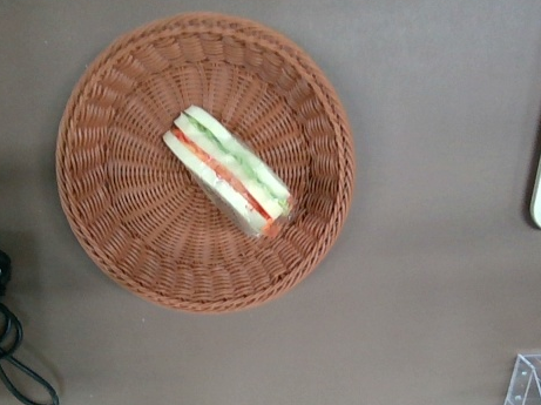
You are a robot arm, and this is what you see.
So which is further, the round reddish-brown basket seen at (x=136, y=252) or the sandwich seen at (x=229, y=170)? the round reddish-brown basket
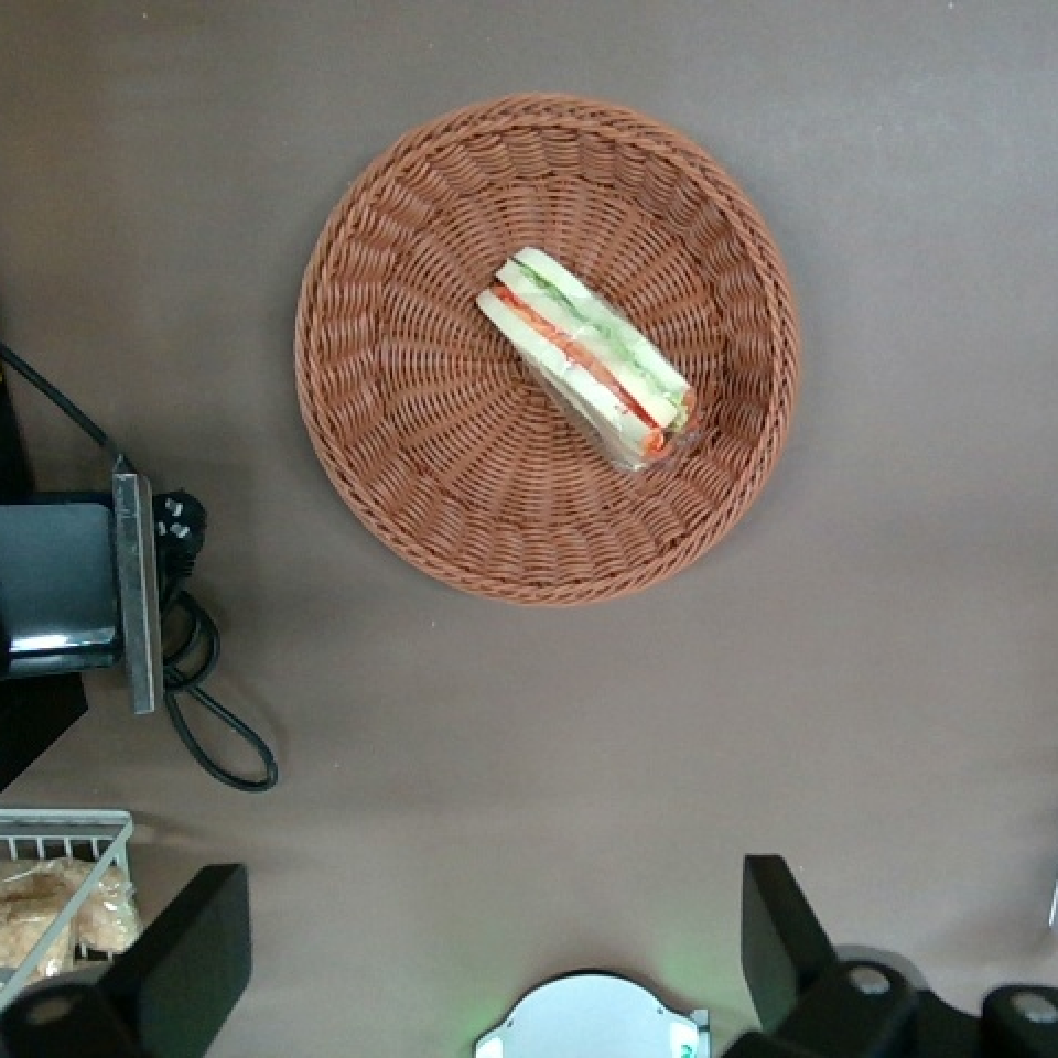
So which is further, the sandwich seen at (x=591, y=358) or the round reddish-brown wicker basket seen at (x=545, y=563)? the round reddish-brown wicker basket
